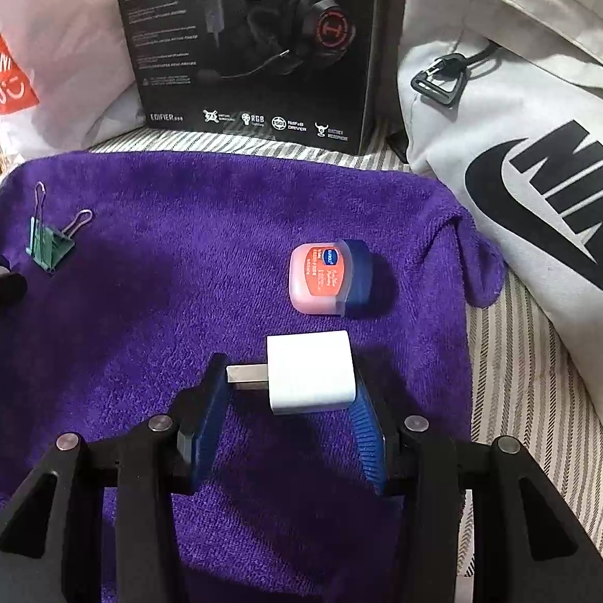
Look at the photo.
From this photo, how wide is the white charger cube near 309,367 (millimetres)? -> 28
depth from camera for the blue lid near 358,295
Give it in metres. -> 0.128
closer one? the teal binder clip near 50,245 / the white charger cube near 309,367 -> white charger cube
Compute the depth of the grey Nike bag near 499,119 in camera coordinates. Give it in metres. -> 0.119
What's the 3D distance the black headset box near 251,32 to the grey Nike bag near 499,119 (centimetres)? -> 16.8
